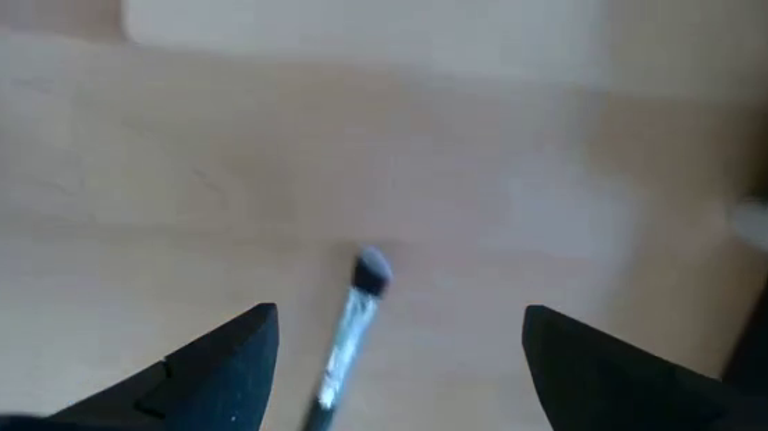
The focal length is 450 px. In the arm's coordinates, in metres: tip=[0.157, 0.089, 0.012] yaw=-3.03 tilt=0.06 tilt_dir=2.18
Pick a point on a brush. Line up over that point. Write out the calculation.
Brush: pixel (373, 275)
Going straight down, the gripper lands at: (397, 271)
Offset right in the picture ≈ -0.007 m
Offset up in the picture ≈ 0.000 m
Picture right, in the arm's axes = (cos(yaw), sin(yaw)) = (cos(-3.03), sin(-3.03)) = (-0.994, -0.111)
Picture up, in the arm's axes = (-sin(yaw), cos(yaw)) = (0.111, -0.994)
Move = offset right × picture right + offset up × picture up = -0.007 × (-0.994, -0.111) + 0.000 × (0.111, -0.994) = (0.007, 0.001) m
New position = tip + move = (0.157, 0.089) + (0.007, 0.001) = (0.164, 0.090) m
Distance to move = √(0.007² + 0.001²) = 0.007 m
Lined up already (within 0.02 m)? 0.007 < 0.02, so yes
